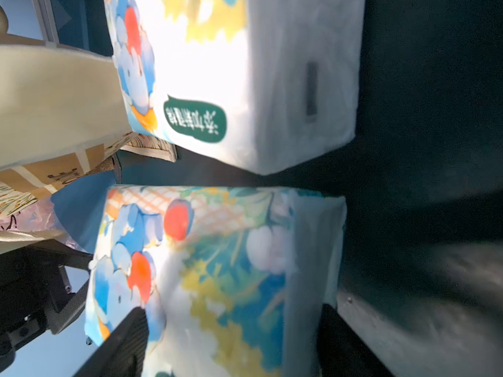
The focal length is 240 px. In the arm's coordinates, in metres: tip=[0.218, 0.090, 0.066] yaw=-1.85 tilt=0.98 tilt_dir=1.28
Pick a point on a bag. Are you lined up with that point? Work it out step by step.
Bag: at (226, 260)
Going straight down, the gripper lands at: (224, 328)
Gap right in the image ~ -0.003 m
Gap up in the image ~ 0.028 m
Image right, in the arm's axes = (cos(yaw), sin(yaw)) = (cos(-1.85), sin(-1.85)) = (-0.276, -0.961)
Image up, in the arm's axes = (-sin(yaw), cos(yaw)) = (0.961, -0.276)
Move = gap right * image right + gap up * image up = -0.003 * (-0.276, -0.961) + 0.028 * (0.961, -0.276) = (0.028, -0.005) m
Goal = tip + move = (0.218, 0.090) + (0.028, -0.005) = (0.246, 0.085) m
Distance to move = sqrt(0.028**2 + (-0.005)**2) = 0.028 m
Lined up (within 0.02 m)? 0.028 >= 0.02, so no
